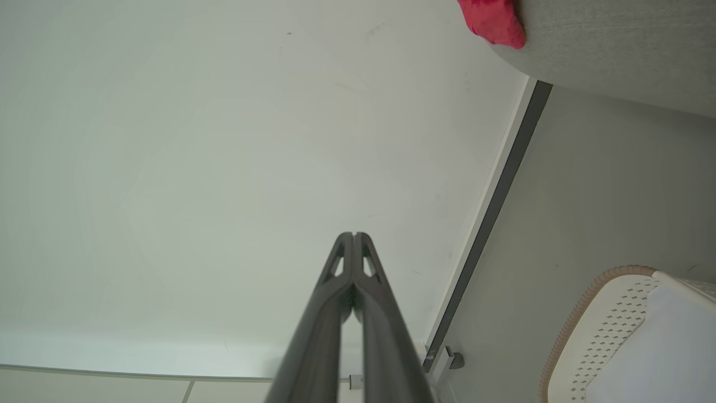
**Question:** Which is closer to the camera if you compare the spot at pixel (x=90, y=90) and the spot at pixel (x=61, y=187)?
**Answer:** The spot at pixel (x=90, y=90)

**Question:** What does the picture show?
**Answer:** A gripper points over a plain pale surface, with a perforated white basket, a grey rounded object and a bit of red fabric-like material at the right.

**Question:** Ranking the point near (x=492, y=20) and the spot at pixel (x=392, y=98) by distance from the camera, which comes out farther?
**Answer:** The spot at pixel (x=392, y=98)

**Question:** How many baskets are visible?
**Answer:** There is one basket.

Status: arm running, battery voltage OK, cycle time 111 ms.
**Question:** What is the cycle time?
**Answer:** 111 ms

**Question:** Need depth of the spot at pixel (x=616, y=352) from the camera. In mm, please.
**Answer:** 404 mm

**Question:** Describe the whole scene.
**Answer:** A large, pale, mostly bare surface fills much of the view, bordered on the right by a dark strip and a grey area. A white basket with small holes sits at the lower right, and something red rests against a grey shape at the top right. Dark gripper fingers reach in from the bottom.

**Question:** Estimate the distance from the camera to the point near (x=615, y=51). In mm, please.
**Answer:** 190 mm

